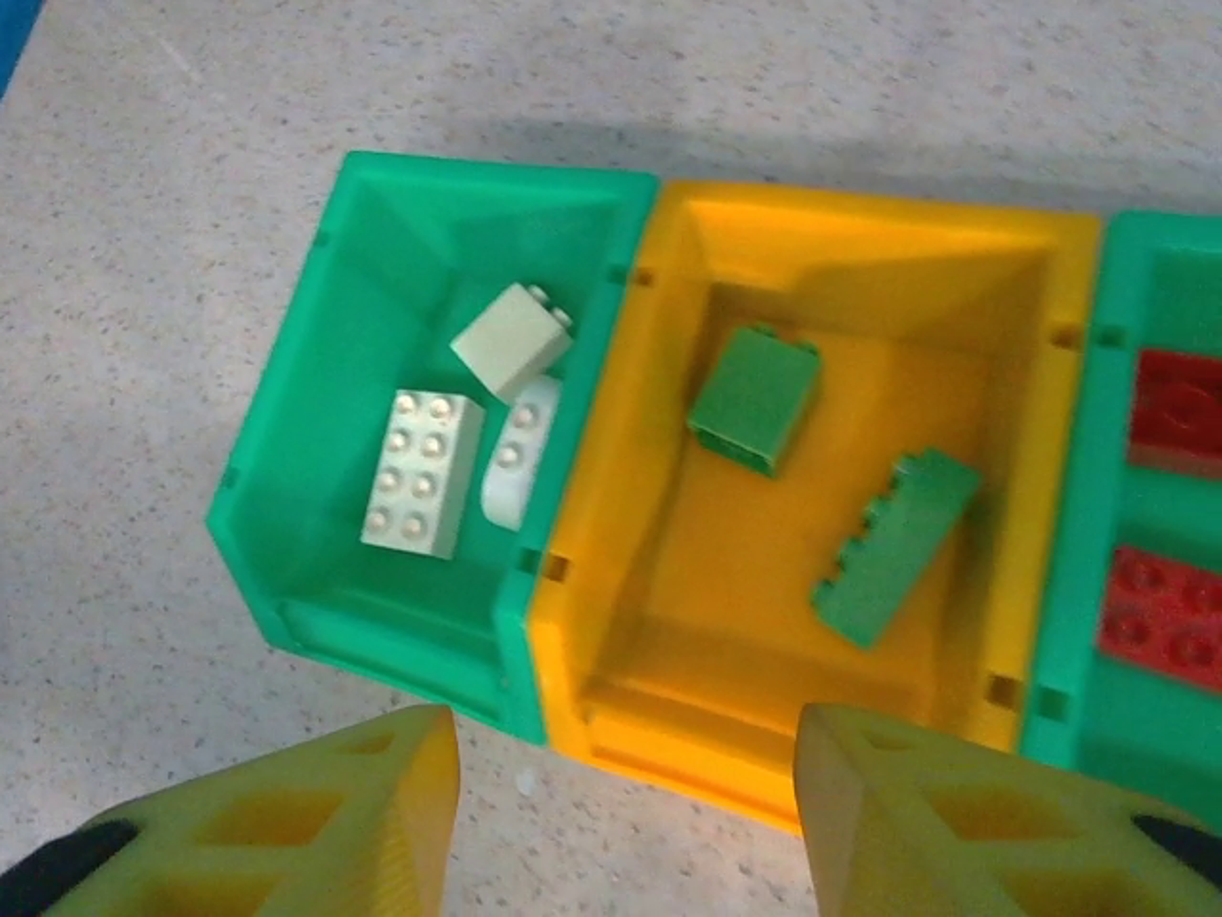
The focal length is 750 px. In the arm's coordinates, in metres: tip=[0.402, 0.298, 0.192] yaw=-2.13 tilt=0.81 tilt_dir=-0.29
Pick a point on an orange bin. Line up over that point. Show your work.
Orange bin: at (764, 650)
Spot straight below the gripper: (754, 719)
Gap right in the picture ~ 0.002 m
Gap up in the picture ~ 0.023 m
Picture right, in the arm's axes = (cos(yaw), sin(yaw)) = (cos(-2.13), sin(-2.13)) = (-0.531, -0.848)
Picture up, in the arm's axes = (-sin(yaw), cos(yaw)) = (0.848, -0.531)
Move = gap right * picture right + gap up * picture up = 0.002 * (-0.531, -0.848) + 0.023 * (0.848, -0.531) = (0.018, -0.014) m
Target = tip + move = (0.402, 0.298) + (0.018, -0.014) = (0.420, 0.284) m
Length of the move = sqrt(0.018**2 + (-0.014)**2) = 0.023 m
Lined up before moving (within 0.02 m)? 0.023 >= 0.02, so no
